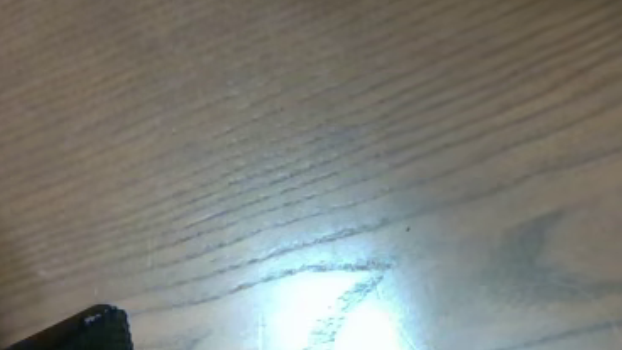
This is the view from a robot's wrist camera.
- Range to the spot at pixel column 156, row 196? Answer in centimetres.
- 23.2 centimetres
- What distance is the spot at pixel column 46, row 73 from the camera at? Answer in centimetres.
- 22.5 centimetres
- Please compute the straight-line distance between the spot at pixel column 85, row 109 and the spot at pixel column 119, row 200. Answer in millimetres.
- 38 millimetres
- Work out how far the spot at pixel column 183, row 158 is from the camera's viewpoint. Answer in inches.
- 8.9 inches
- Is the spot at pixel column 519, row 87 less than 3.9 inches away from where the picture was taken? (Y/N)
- N
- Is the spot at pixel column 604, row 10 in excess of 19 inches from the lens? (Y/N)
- N
